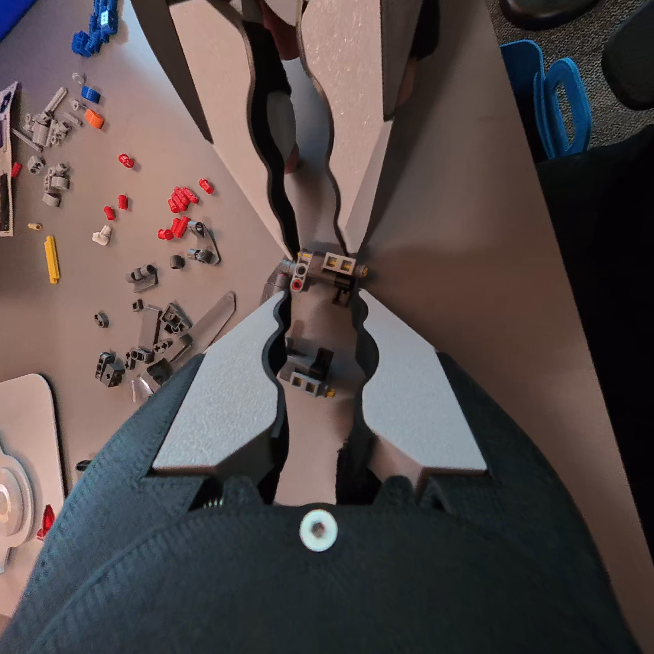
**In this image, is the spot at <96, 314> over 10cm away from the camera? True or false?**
true

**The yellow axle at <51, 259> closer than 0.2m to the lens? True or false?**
false

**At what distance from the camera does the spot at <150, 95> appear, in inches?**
8.6in

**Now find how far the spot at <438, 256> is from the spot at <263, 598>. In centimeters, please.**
14.2cm

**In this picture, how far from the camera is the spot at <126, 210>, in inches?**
9.1in

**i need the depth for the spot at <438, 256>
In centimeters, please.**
14.6cm

